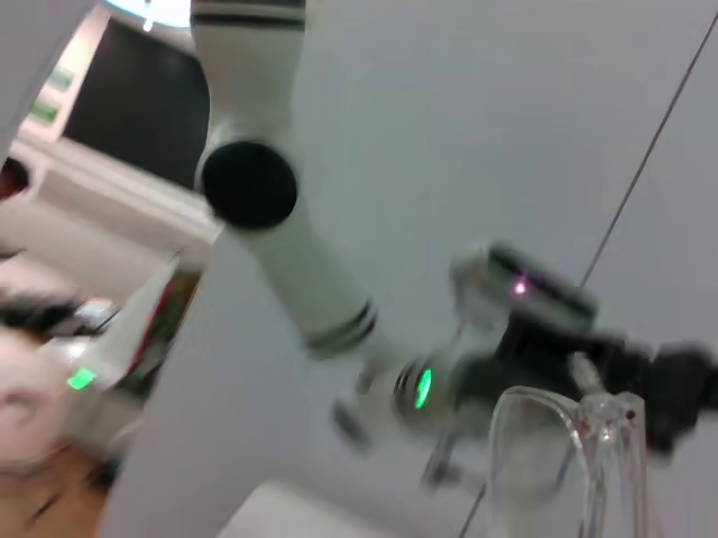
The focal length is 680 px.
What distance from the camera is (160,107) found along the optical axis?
5205 mm

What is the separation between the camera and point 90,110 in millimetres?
5277

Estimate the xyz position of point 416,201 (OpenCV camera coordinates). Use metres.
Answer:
(0.054, -0.075, 0.721)

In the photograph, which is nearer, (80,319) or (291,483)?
(291,483)

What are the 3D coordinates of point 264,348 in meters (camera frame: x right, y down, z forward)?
(-0.113, 0.085, 0.749)

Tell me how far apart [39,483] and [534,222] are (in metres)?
1.473

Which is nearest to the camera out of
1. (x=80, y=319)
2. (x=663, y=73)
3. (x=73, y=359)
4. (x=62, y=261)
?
(x=663, y=73)

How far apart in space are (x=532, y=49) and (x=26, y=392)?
1864 millimetres

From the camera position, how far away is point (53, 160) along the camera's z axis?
5.281 meters

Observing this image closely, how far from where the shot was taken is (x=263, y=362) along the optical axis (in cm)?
75.0

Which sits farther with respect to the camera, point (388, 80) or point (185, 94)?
point (185, 94)

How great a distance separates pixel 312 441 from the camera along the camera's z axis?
74.8cm

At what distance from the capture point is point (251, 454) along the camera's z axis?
2.485 feet

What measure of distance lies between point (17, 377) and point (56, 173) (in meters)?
3.518

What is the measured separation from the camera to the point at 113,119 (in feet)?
17.237

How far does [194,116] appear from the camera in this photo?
16.939ft

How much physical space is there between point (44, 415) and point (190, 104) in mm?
3642

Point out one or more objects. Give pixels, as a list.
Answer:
- glasses (572, 450)
